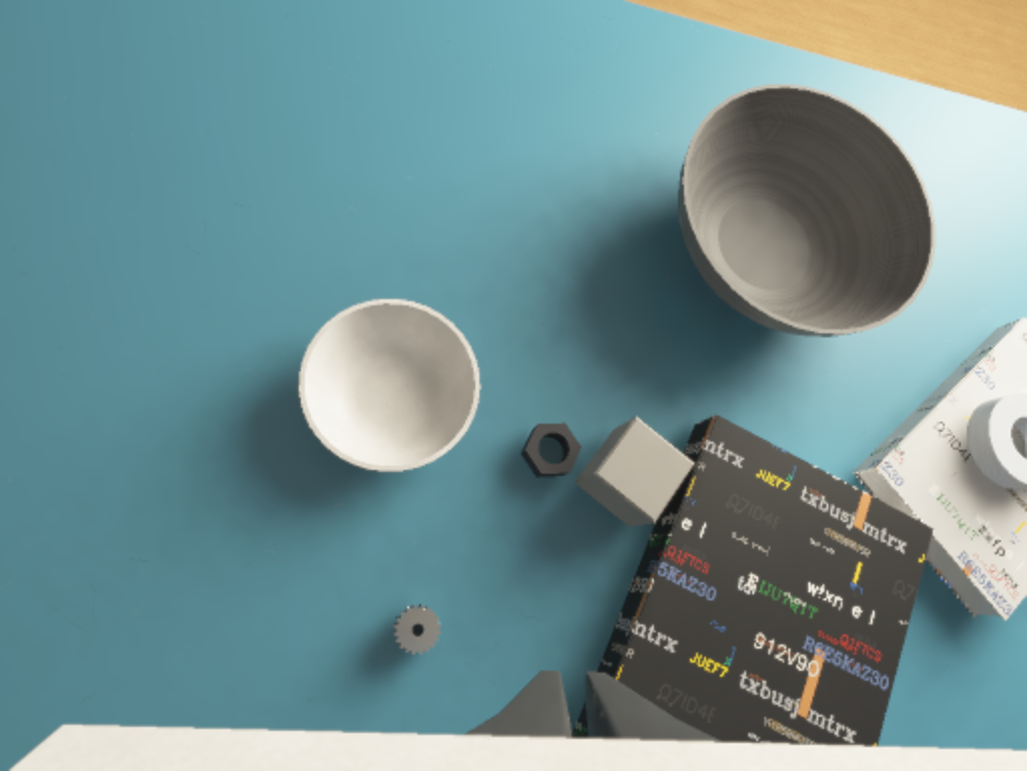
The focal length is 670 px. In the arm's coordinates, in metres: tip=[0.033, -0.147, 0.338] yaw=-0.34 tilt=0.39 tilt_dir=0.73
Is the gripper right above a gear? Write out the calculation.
Gear: at (422, 637)
Spot straight below the gripper: (445, 601)
Gap right in the image ~ -0.015 m
Gap up in the image ~ -0.019 m
Image right, in the arm's axes = (cos(yaw), sin(yaw)) = (cos(-0.34), sin(-0.34)) = (0.943, -0.333)
Image up, in the arm's axes = (-sin(yaw), cos(yaw)) = (0.333, 0.943)
Move = gap right * image right + gap up * image up = -0.015 * (0.943, -0.333) + (-0.019) * (0.333, 0.943) = (-0.020, -0.013) m
New position = tip + move = (0.033, -0.147) + (-0.020, -0.013) = (0.013, -0.160) m
Distance to move = sqrt((-0.020)**2 + (-0.013)**2) = 0.024 m
Lined up (within 0.02 m)? 0.024 >= 0.02, so no
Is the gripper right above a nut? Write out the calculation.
Nut: at (566, 444)
Spot straight below the gripper: (445, 601)
Gap right in the image ~ 0.073 m
Gap up in the image ~ 0.098 m
Image right, in the arm's axes = (cos(yaw), sin(yaw)) = (cos(-0.34), sin(-0.34)) = (0.943, -0.333)
Image up, in the arm's axes = (-sin(yaw), cos(yaw)) = (0.333, 0.943)
Move = gap right * image right + gap up * image up = 0.073 * (0.943, -0.333) + 0.098 * (0.333, 0.943) = (0.101, 0.068) m
New position = tip + move = (0.033, -0.147) + (0.101, 0.068) = (0.134, -0.079) m
Distance to move = sqrt(0.101**2 + 0.068**2) = 0.122 m
Lined up (within 0.02 m)? 0.122 >= 0.02, so no
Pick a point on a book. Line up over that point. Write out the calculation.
Book: at (769, 599)
Spot straight below the gripper: (445, 601)
Gap right in the image ~ 0.196 m
Gap up in the image ~ 0.005 m
Image right, in the arm's axes = (cos(yaw), sin(yaw)) = (cos(-0.34), sin(-0.34)) = (0.943, -0.333)
Image up, in the arm's axes = (-sin(yaw), cos(yaw)) = (0.333, 0.943)
Move = gap right * image right + gap up * image up = 0.196 * (0.943, -0.333) + 0.005 * (0.333, 0.943) = (0.186, -0.061) m
New position = tip + move = (0.033, -0.147) + (0.186, -0.061) = (0.219, -0.208) m
Distance to move = sqrt(0.186**2 + (-0.061)**2) = 0.196 m
Lined up before moving (within 0.02 m)? 0.196 >= 0.02, so no
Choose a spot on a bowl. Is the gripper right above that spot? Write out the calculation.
Bowl: at (390, 384)
Spot straight below the gripper: (445, 601)
Gap right in the image ~ -0.042 m
Gap up in the image ~ 0.133 m
Image right, in the arm's axes = (cos(yaw), sin(yaw)) = (cos(-0.34), sin(-0.34)) = (0.943, -0.333)
Image up, in the arm's axes = (-sin(yaw), cos(yaw)) = (0.333, 0.943)
Move = gap right * image right + gap up * image up = -0.042 * (0.943, -0.333) + 0.133 * (0.333, 0.943) = (0.005, 0.139) m
New position = tip + move = (0.033, -0.147) + (0.005, 0.139) = (0.038, -0.008) m
Distance to move = sqrt(0.005**2 + 0.139**2) = 0.139 m
Lined up (within 0.02 m)? 0.139 >= 0.02, so no
